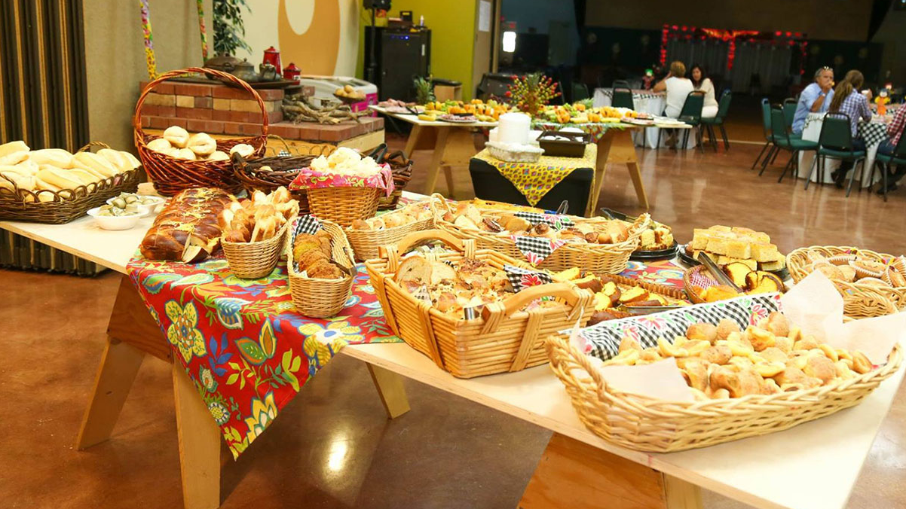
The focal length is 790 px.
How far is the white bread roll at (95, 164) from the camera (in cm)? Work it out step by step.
Opposite edges: (73, 156), (118, 171)
Physical size: about 15.7 cm
Size in the image = sqrt((118 - 73)^2 + (171 - 156)^2) = 47 px
Depth = focal length * physical size / size in the image = 790 * 15.7 / 47 = 263.9 cm
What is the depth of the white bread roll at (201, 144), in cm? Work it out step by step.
Opposite edges: (186, 145), (216, 145)
Physical size: about 10.6 cm
Size in the image = 216 - 186 = 30 px
Depth = focal length * physical size / size in the image = 790 * 10.6 / 30 = 279.1 cm
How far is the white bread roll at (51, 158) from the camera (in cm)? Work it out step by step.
Opposite edges: (29, 154), (72, 160)
Physical size: about 14.2 cm
Size in the image = sqrt((72 - 29)^2 + (160 - 154)^2) = 43 px
Depth = focal length * physical size / size in the image = 790 * 14.2 / 43 = 260.9 cm
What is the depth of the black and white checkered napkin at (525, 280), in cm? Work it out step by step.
Opposite edges: (507, 278), (552, 278)
Physical size: about 9.3 cm
Size in the image = 552 - 507 = 45 px
Depth = focal length * physical size / size in the image = 790 * 9.3 / 45 = 163.3 cm
